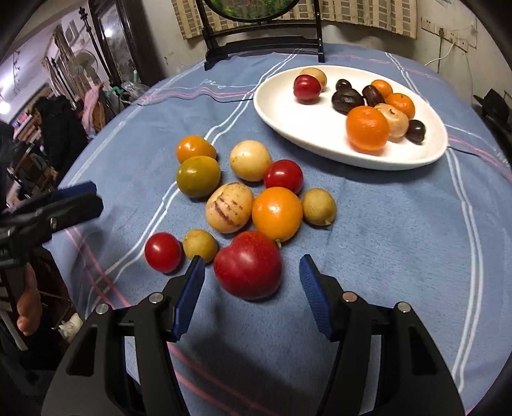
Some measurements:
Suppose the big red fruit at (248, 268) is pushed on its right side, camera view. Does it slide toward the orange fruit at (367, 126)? No
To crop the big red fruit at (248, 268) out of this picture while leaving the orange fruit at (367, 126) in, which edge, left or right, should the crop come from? Left
